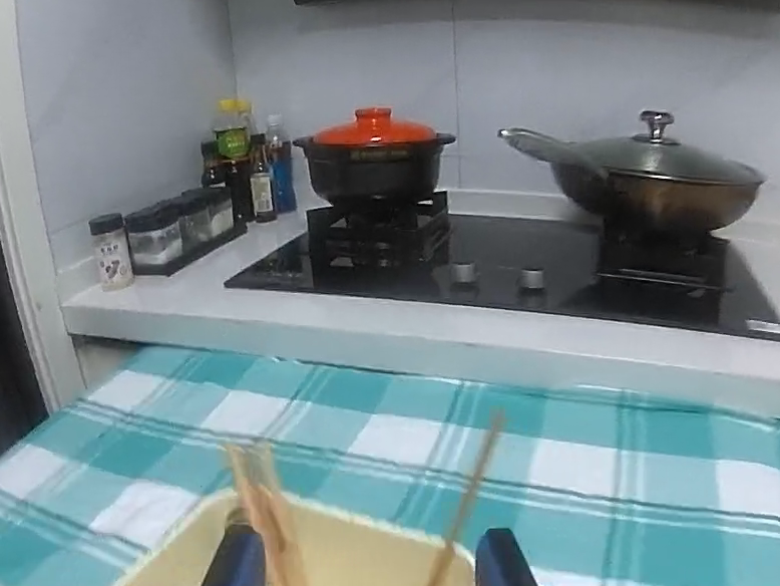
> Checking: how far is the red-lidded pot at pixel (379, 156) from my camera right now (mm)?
827 mm
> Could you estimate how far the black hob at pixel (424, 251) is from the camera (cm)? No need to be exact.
88 cm
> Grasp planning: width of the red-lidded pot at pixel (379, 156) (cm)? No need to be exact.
20 cm
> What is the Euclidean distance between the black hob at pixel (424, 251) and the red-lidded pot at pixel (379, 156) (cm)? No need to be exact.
15 cm
